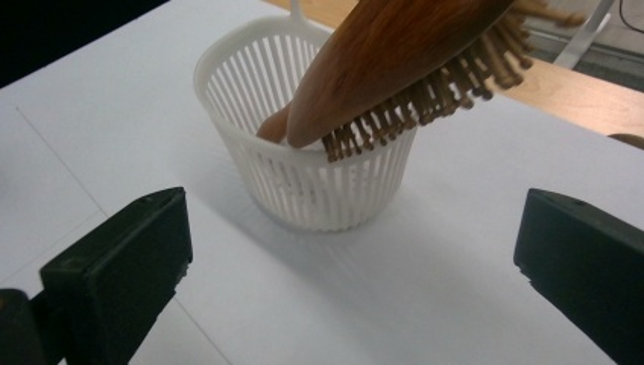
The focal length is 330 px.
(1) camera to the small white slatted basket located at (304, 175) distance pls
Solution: 17.0cm
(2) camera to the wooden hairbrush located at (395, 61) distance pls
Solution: 8.2cm
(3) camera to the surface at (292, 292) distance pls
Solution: 21.1cm
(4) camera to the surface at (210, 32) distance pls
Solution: 40.3cm
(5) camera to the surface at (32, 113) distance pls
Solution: 34.0cm
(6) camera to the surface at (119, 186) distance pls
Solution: 27.5cm
